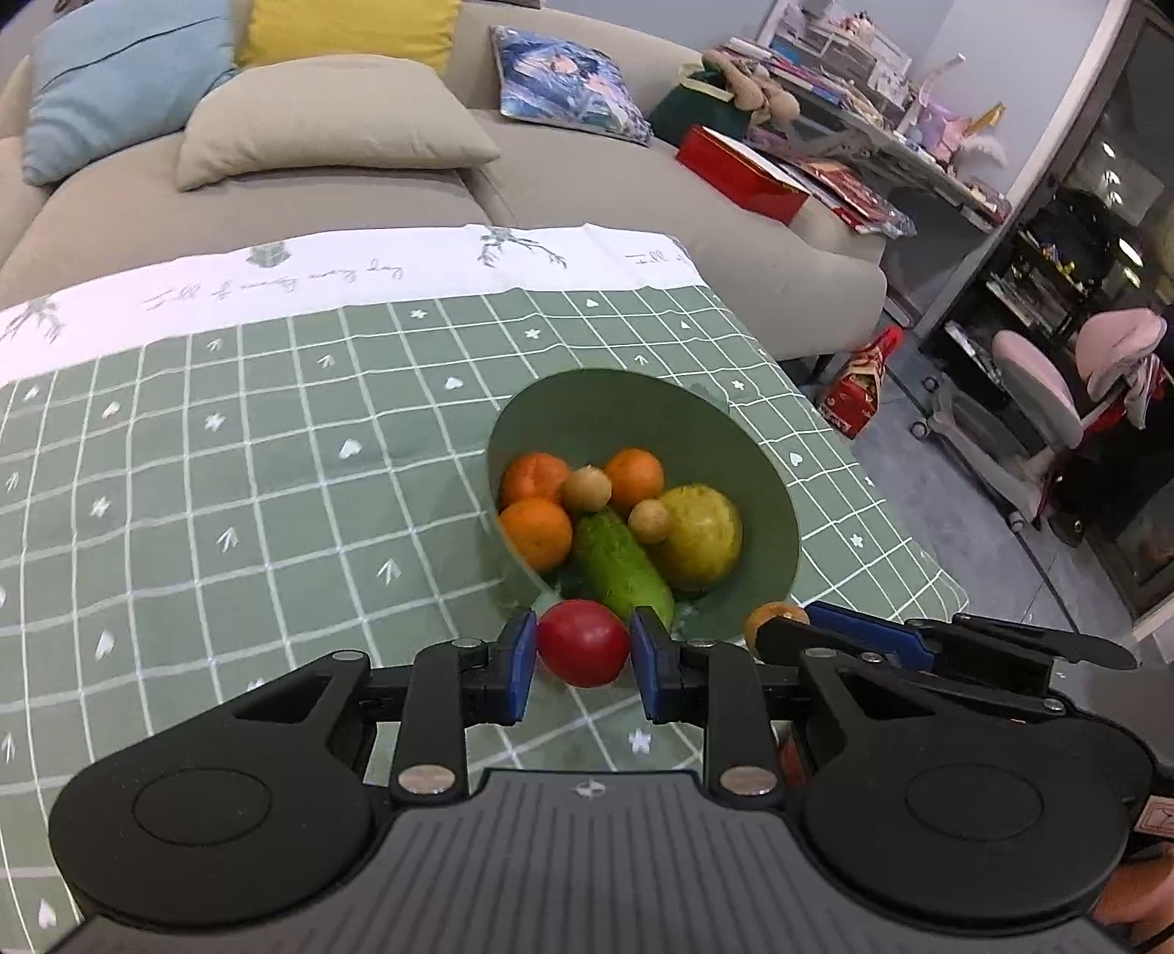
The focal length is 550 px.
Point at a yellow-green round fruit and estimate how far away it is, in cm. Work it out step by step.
Position in the image: (700, 535)
Edge pixels: (690, 592), (706, 485)
Size in pixels = sqrt((706 - 690)^2 + (592 - 485)^2) = 108 px
Actual size: about 6.9 cm
Distance from the camera = focal length * actual size / size in pixels = 550 * 6.9 / 108 = 35.1 cm
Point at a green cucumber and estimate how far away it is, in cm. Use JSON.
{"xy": [621, 569], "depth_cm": 26.0}
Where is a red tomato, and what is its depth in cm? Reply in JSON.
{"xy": [582, 644], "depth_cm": 14.8}
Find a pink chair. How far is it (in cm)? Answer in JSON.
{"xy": [1049, 396], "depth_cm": 115.4}
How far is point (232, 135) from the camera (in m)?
0.476
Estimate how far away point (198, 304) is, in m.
0.390
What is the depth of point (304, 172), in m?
0.562
